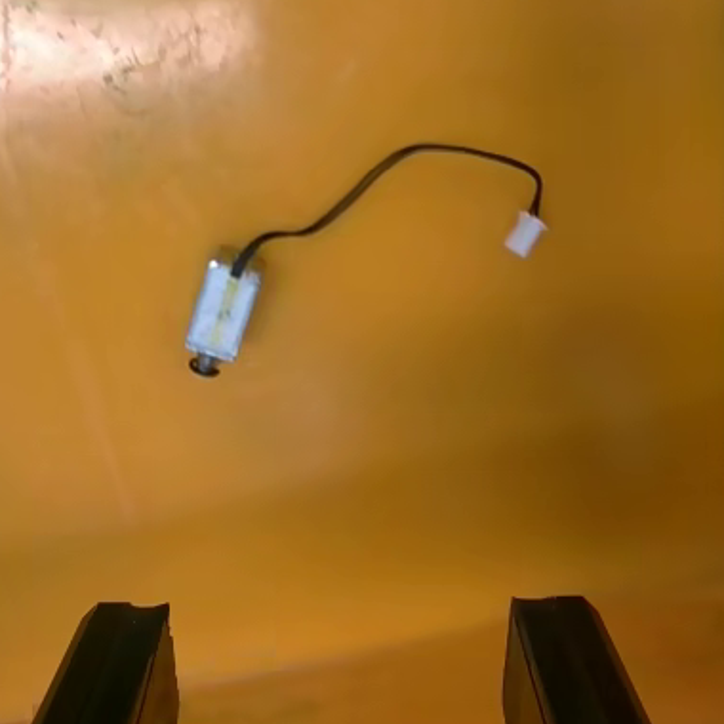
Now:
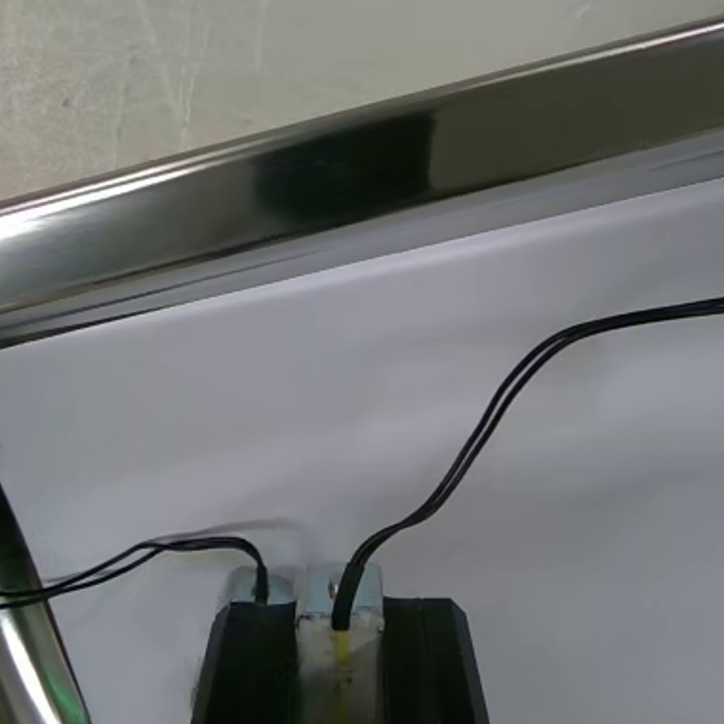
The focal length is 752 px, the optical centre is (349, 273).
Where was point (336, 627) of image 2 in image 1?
moved
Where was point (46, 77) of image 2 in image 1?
out of view
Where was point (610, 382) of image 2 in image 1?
out of view
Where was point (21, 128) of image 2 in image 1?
out of view
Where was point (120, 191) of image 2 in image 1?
out of view
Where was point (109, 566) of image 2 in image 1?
out of view
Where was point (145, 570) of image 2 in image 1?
out of view
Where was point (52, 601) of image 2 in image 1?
out of view
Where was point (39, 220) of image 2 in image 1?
out of view
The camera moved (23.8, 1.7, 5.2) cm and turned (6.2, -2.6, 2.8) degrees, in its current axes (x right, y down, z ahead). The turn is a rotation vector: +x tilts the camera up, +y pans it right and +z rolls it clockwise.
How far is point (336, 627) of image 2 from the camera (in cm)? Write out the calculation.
In image 1: it moved, so can't triangulate
Depth ≈ 9.6 cm
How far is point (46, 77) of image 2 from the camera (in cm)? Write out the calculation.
In image 1: out of view, so can't triangulate
Depth ≈ 11.0 cm
